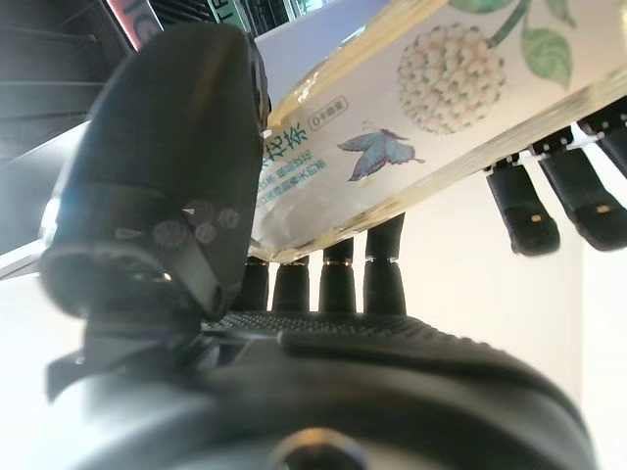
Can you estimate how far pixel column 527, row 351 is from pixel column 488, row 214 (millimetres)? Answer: 169 millimetres
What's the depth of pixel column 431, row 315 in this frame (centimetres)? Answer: 33.1 centimetres
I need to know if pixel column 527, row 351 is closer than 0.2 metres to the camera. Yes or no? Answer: No
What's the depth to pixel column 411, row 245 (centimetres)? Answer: 30.3 centimetres
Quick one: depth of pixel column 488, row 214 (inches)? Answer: 10.8 inches
